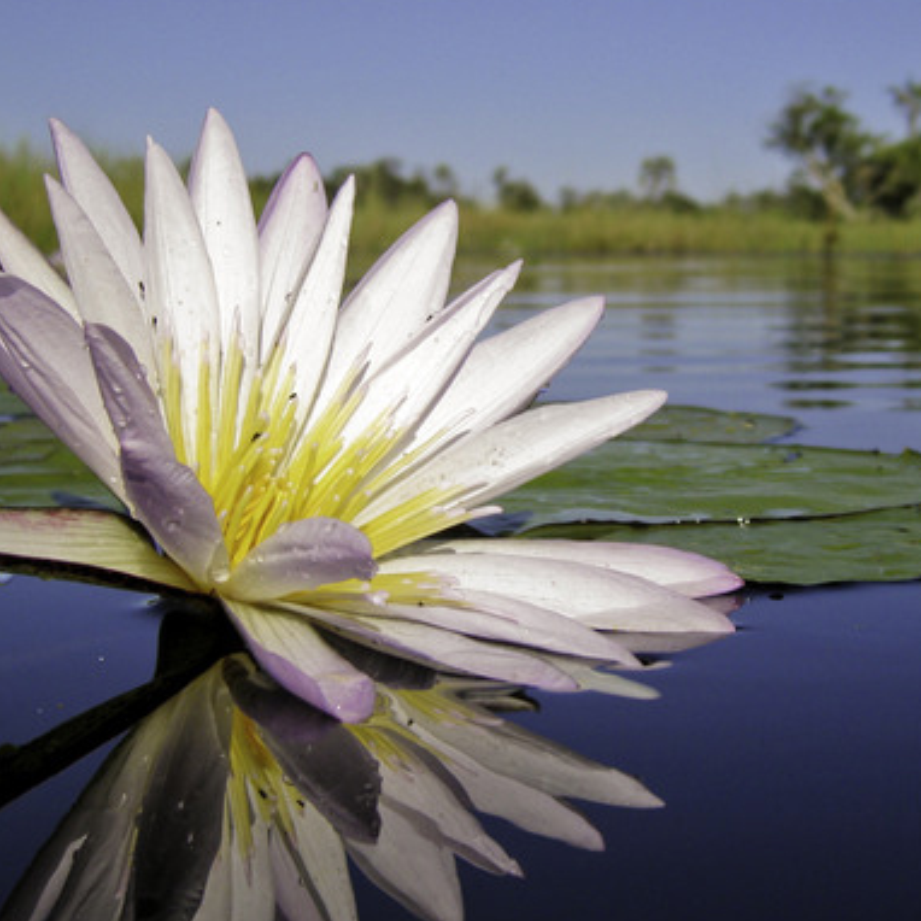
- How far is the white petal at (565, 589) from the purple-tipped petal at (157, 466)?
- 0.064 metres
